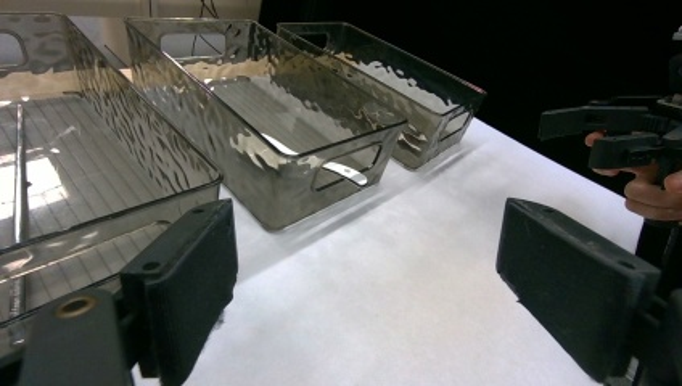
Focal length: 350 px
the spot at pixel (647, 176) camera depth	281 mm
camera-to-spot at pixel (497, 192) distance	433 mm
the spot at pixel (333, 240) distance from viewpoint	295 mm
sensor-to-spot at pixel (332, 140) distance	412 mm
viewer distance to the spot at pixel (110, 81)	281 mm
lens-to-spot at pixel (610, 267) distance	61 mm
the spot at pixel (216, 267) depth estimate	84 mm
